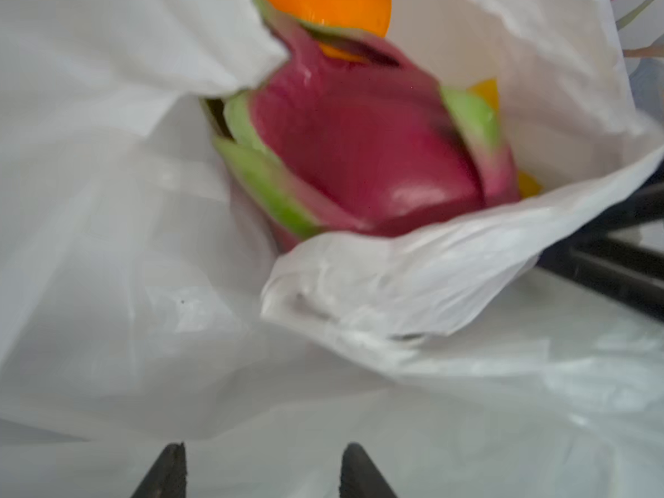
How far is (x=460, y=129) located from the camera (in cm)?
13.2

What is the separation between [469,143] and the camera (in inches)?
5.20

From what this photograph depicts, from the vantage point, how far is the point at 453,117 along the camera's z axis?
132 millimetres

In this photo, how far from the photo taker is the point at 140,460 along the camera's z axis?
126mm

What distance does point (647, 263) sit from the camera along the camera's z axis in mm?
172

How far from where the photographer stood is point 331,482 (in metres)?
0.177

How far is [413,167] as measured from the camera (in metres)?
0.129

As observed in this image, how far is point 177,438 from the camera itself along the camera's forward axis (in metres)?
0.143

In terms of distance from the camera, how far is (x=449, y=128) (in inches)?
5.25
